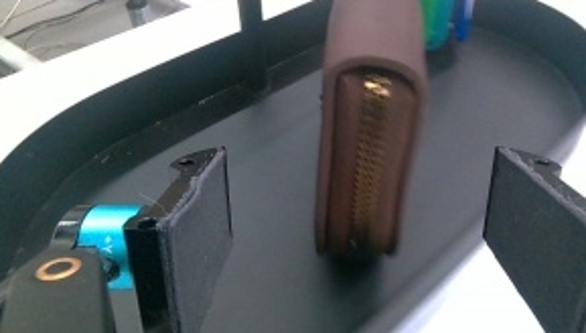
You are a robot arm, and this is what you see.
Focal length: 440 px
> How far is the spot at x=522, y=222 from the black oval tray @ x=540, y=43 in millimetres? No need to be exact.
199 mm
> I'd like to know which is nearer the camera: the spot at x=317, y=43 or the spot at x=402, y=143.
the spot at x=402, y=143
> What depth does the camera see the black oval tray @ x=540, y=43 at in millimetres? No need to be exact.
245 mm
